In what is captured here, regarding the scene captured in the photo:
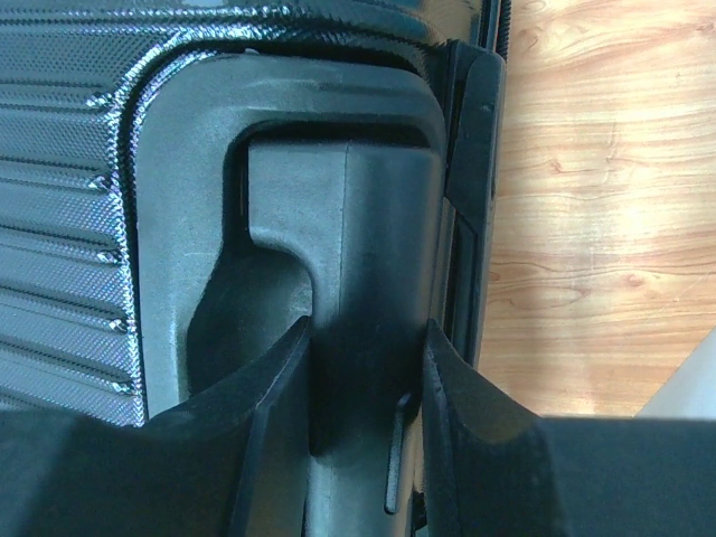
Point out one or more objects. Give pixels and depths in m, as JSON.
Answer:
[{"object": "recessed black handle", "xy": [376, 257], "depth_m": 0.117}]

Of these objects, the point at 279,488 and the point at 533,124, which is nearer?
the point at 279,488

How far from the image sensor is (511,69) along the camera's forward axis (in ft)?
0.921

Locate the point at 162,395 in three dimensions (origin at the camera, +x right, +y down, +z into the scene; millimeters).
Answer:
(-57, 37, 143)

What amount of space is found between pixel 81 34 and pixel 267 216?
0.072 metres

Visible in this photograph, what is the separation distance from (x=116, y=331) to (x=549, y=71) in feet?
0.852

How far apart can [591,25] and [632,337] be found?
7.28 inches

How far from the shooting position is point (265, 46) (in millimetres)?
115

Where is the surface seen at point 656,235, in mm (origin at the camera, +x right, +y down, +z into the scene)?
(174, -19, 269)

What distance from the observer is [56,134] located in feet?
0.474

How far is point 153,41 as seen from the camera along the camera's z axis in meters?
0.122

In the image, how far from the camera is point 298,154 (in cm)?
11.6

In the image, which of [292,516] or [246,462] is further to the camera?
[292,516]

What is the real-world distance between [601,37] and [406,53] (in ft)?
0.660

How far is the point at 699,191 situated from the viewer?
0.837 ft

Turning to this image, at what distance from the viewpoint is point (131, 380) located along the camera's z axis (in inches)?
6.06

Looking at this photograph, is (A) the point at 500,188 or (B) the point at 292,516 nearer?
(B) the point at 292,516

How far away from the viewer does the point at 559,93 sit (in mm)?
273
